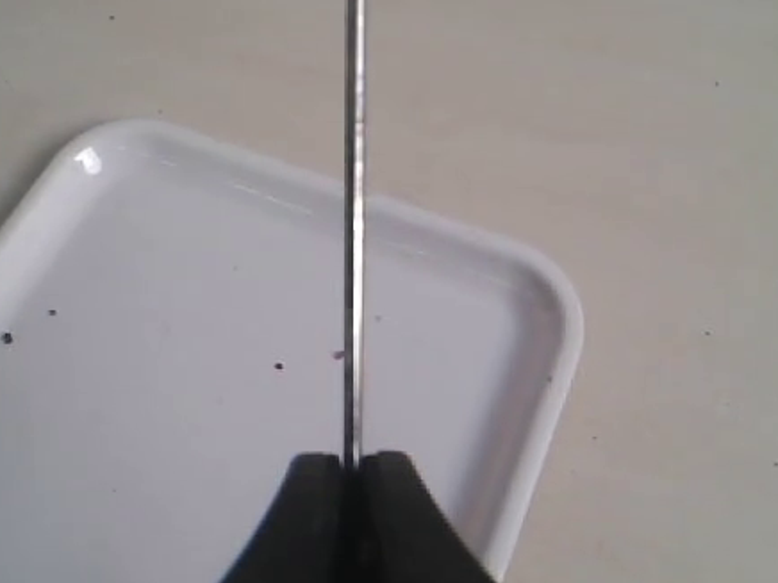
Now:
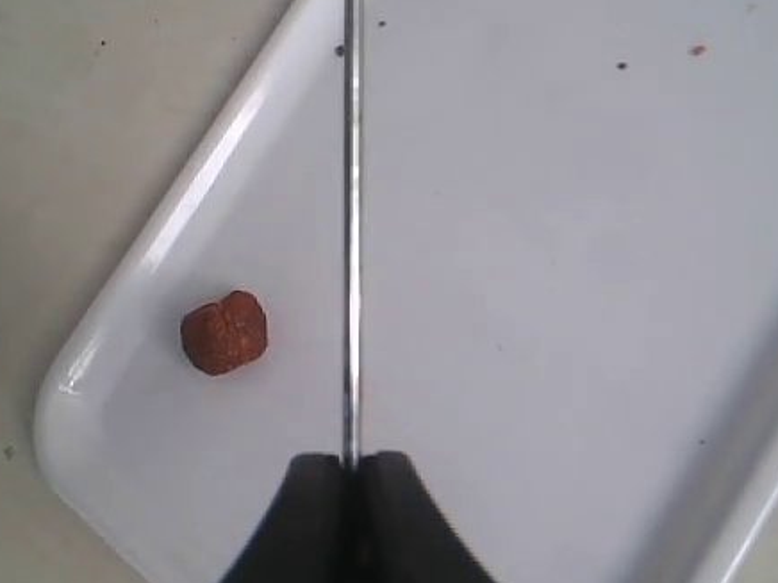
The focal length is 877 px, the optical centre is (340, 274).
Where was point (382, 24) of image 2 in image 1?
[52, 312]
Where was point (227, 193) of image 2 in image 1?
out of view
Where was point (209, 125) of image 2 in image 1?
out of view
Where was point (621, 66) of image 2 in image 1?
[278, 367]
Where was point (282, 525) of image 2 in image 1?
on the gripper
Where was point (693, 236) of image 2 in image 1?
hidden
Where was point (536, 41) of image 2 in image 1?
[202, 339]
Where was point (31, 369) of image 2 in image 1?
out of view
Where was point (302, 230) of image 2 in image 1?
out of view
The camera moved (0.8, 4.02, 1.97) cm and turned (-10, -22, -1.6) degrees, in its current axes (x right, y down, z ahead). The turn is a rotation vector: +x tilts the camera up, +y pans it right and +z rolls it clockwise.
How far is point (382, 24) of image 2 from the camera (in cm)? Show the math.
In image 1: (52, 312)
Lens distortion: small
With the camera's turn undone = (52, 312) rotated by (10, 22, 1.6) degrees = (400, 155)
Shift in y = 155 - 24 = 131 px
Pixels from centre = 155 - 274 = -119 px
Depth = (focal length * move down - pixels from centre * move ahead) / shift = (877 * 4.02 - (-119) * 1.97) / 131 = (3525.54 - (-234.43)) / 131 = 3759.97 / 131 = 28.7 cm
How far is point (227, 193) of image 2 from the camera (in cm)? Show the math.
In image 1: out of view, so can't triangulate
Depth ~ 28.6 cm
